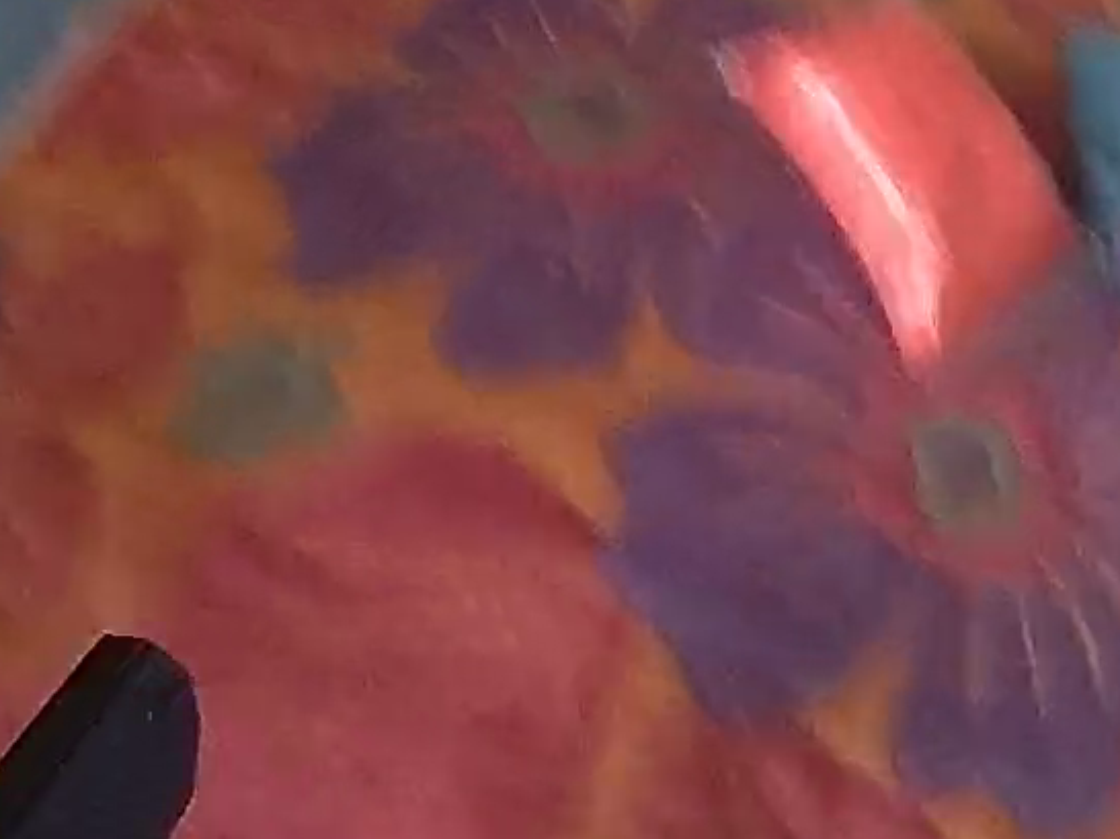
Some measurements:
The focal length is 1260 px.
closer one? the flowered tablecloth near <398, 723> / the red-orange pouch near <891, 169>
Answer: The flowered tablecloth, by the look of it.
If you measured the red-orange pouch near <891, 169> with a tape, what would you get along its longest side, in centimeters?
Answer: I'd put the red-orange pouch near <891, 169> at 5.6 cm.
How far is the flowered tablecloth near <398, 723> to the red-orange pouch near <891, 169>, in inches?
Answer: Estimated: 4.5 in.
